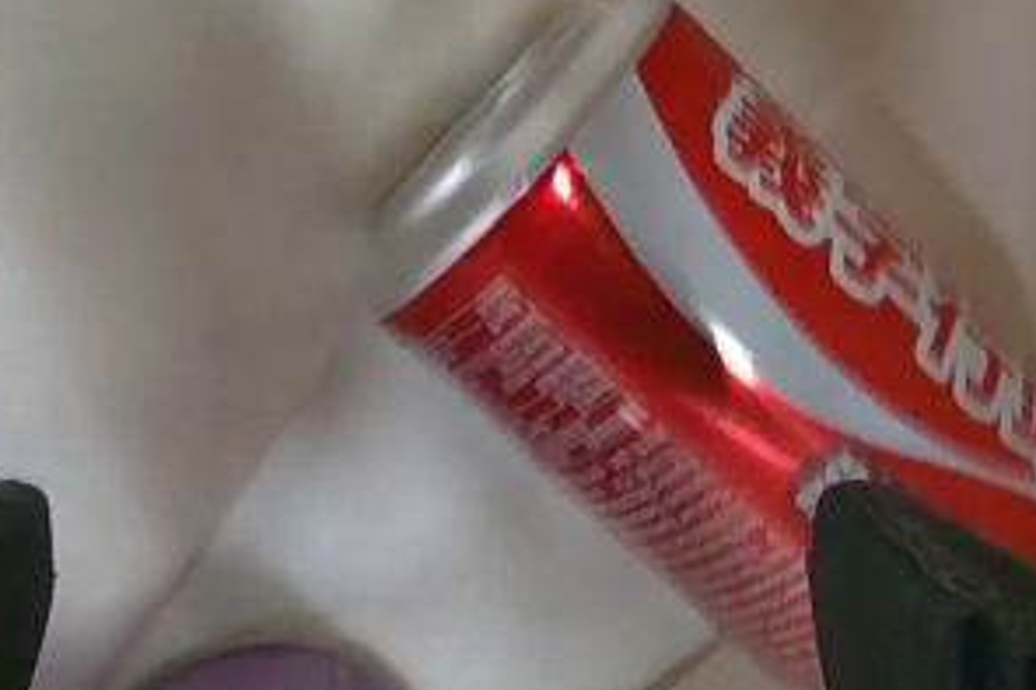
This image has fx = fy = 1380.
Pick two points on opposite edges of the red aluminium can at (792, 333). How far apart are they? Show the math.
Physical size ≈ 5.9 cm
Edge pixels: (607, 520), (894, 232)
Size in the image = √((894 − 607)² + (520 − 232)²) = 407 px
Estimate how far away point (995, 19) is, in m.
0.251
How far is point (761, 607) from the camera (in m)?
0.206
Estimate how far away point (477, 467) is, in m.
0.254
